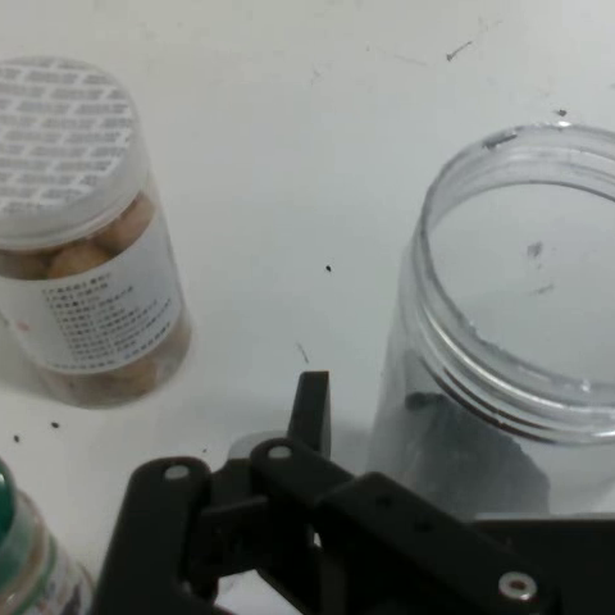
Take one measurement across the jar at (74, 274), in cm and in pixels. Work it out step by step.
Actual size ≈ 13.1 cm
Endpoints: (20, 59), (107, 405)
Apparent size = √((107 − 20)² + (405 − 59)²) = 357 px
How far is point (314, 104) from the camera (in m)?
0.405
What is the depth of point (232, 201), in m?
0.367
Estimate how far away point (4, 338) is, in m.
0.321
